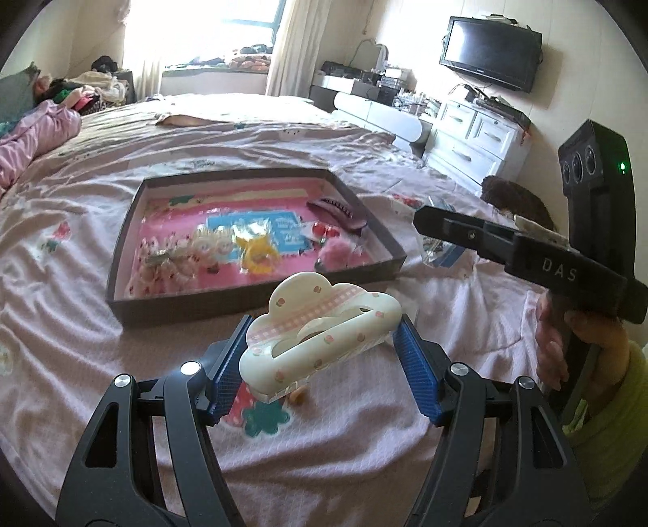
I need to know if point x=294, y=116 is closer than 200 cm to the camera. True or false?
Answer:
true
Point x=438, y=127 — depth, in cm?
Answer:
Roughly 129.6 cm.
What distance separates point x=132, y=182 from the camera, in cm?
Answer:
About 32.9 cm.
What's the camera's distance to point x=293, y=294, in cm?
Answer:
Approximately 10.4 cm.
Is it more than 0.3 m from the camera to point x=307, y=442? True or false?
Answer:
false
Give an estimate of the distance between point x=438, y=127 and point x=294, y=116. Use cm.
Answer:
About 94.7 cm apart.
